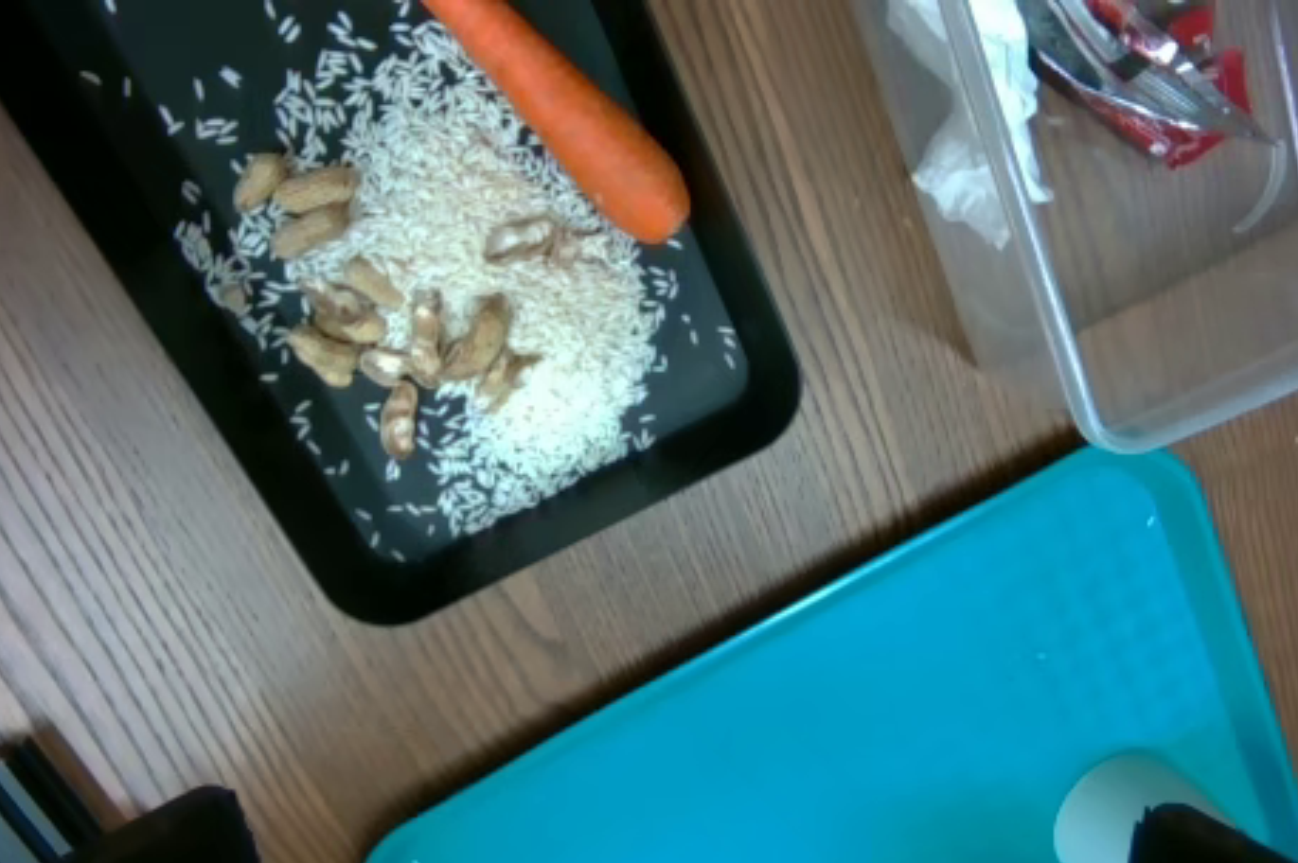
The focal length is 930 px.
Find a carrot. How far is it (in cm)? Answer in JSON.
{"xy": [629, 180], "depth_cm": 31.2}
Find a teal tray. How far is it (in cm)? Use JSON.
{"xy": [756, 853], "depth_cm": 42.9}
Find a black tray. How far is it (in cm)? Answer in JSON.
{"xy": [396, 569], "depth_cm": 36.0}
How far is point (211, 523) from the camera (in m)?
0.345
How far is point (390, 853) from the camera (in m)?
0.389
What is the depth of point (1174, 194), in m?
0.376
